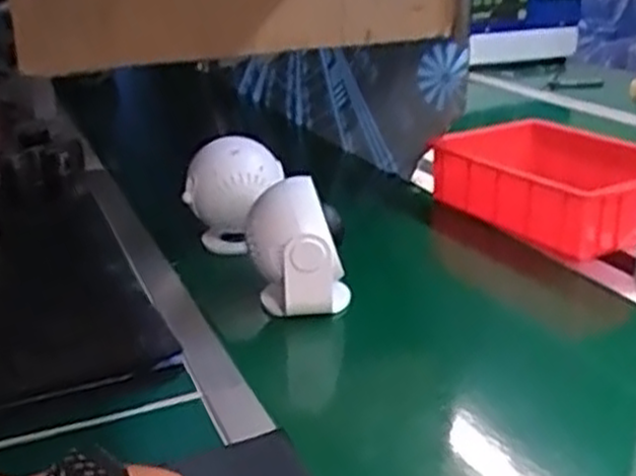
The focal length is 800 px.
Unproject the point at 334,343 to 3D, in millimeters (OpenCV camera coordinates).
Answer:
(16, 105, 796)

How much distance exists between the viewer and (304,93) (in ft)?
4.651

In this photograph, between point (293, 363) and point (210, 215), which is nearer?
point (293, 363)

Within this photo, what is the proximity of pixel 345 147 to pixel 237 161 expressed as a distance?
0.466 m

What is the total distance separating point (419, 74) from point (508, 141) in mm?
145

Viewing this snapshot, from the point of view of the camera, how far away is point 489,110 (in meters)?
1.742

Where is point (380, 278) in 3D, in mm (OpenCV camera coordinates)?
(107, 68, 1364)

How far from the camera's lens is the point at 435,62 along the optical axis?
3.364ft

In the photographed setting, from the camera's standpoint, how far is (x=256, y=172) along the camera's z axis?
90.0 cm

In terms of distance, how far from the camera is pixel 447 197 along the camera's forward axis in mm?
1051

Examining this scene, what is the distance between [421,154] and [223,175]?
34.0 cm

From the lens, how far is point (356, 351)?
4.578 ft

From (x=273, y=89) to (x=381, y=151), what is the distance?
0.462 m

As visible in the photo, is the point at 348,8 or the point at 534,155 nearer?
the point at 348,8

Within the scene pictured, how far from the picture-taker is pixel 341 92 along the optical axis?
1277 millimetres

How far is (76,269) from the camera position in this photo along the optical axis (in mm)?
865

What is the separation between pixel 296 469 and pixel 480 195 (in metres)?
0.521

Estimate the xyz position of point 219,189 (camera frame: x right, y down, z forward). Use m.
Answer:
(-0.109, -0.054, 0.883)

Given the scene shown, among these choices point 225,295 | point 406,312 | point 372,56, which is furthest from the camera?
point 406,312

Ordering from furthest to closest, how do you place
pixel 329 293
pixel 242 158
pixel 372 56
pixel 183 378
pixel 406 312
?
pixel 406 312, pixel 372 56, pixel 242 158, pixel 329 293, pixel 183 378

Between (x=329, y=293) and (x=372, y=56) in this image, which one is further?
(x=372, y=56)

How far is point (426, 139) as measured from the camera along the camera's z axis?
1.074 metres

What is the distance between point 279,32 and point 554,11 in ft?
3.819
